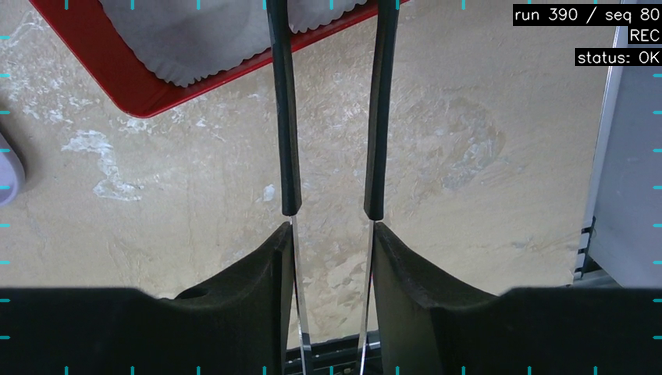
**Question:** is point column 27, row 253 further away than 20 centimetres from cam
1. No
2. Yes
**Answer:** 2. Yes

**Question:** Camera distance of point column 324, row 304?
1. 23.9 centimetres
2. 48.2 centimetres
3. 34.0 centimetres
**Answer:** 3. 34.0 centimetres

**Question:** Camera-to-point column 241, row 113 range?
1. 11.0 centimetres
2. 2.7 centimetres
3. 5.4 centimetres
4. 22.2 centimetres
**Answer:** 4. 22.2 centimetres

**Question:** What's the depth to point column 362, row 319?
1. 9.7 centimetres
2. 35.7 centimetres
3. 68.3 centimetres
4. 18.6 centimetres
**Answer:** 2. 35.7 centimetres

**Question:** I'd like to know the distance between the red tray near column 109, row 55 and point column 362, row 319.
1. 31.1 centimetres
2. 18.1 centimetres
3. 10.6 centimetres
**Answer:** 1. 31.1 centimetres

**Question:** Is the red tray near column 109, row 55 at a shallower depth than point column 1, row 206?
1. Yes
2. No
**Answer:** 1. Yes

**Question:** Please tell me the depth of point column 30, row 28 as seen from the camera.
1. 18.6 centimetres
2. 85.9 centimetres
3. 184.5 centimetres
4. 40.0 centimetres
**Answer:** 1. 18.6 centimetres

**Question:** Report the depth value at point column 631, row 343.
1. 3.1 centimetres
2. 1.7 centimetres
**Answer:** 1. 3.1 centimetres

